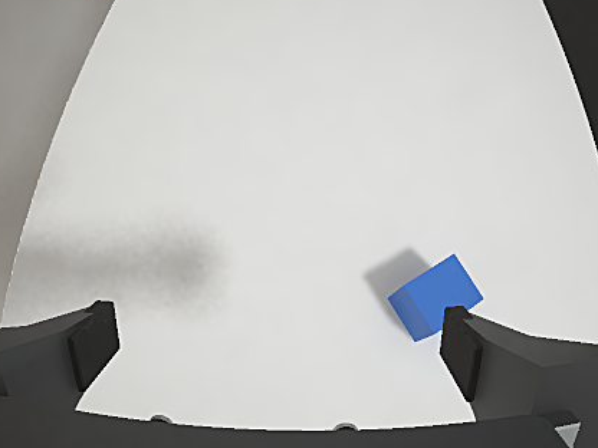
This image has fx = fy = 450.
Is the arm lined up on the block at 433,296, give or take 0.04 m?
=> No
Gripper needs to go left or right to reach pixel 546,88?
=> Right
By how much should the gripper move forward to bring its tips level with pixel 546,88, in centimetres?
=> 31.4 cm
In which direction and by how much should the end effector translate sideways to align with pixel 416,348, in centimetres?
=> 8.5 cm to the right
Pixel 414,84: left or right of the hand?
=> Right
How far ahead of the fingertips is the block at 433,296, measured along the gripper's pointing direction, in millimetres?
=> 131 mm
